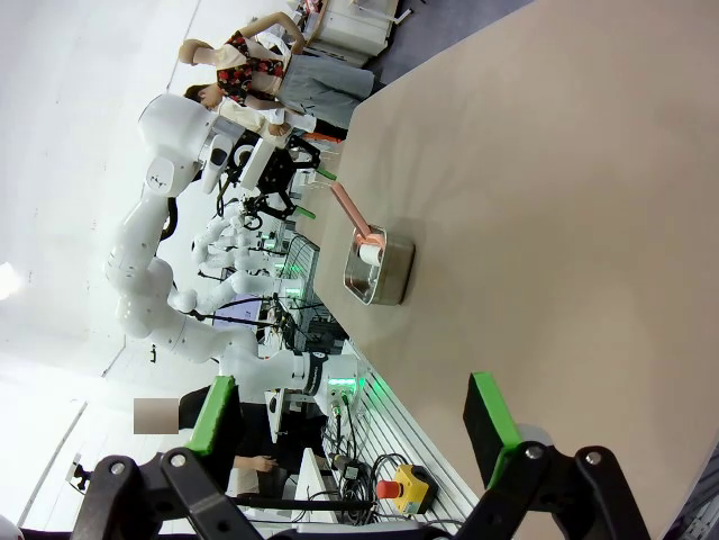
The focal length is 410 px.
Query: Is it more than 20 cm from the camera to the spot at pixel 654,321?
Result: Yes
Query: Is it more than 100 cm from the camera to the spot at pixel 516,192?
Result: No
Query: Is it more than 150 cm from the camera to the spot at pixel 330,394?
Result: No
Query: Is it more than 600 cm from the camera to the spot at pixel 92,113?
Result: No
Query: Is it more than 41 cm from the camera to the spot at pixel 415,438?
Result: Yes
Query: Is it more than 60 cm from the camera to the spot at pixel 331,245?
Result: Yes
